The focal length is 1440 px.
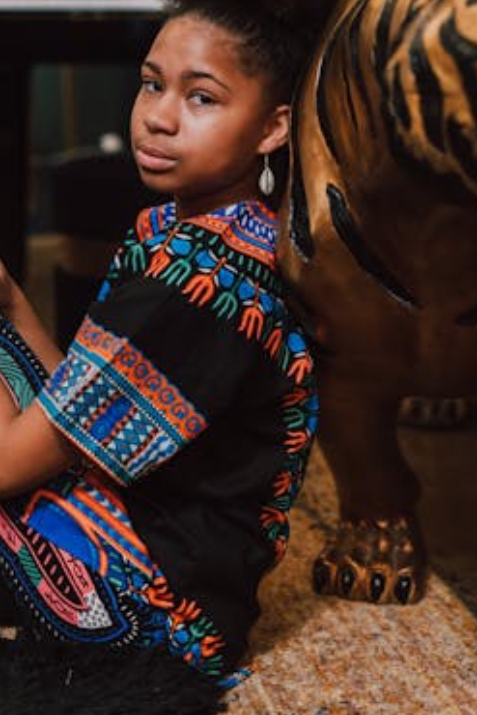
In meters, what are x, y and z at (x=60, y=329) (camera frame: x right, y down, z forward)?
(-0.34, -0.05, 2.78)

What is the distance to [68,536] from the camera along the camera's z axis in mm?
1334

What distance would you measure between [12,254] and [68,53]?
0.66 m

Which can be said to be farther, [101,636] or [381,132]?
[101,636]

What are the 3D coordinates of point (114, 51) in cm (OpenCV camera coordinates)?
(-27, -68, 316)

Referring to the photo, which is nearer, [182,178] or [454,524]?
[182,178]

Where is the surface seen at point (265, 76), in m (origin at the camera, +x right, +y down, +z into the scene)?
(0.02, -0.26, 1.31)

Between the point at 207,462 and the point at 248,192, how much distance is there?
10.2 inches

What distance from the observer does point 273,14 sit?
130 centimetres

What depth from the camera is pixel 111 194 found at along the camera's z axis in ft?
8.44

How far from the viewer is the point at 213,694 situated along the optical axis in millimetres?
1364

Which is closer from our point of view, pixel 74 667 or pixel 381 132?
pixel 381 132

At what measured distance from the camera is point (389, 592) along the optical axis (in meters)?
1.64

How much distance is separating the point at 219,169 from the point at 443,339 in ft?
0.85

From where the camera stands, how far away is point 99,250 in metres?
2.60

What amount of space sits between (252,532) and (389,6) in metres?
0.53

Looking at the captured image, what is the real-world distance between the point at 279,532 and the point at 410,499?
0.24 metres

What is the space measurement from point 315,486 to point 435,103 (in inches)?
47.4

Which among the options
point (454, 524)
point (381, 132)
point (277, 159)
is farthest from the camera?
point (454, 524)

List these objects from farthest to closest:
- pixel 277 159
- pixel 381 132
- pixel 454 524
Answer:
pixel 454 524, pixel 277 159, pixel 381 132

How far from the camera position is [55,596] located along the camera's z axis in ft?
4.44

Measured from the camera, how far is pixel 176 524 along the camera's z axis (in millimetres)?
1348

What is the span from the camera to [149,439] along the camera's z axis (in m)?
1.24
